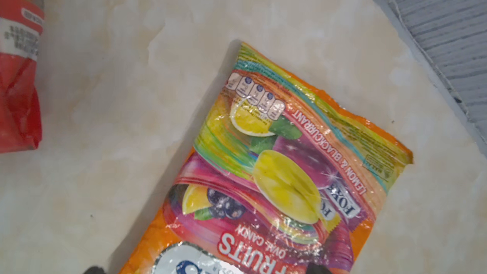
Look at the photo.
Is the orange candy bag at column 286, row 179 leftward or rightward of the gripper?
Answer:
Right
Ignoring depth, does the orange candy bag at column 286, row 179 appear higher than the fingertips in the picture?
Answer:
Yes
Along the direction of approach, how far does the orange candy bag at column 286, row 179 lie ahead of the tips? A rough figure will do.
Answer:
About 7 cm
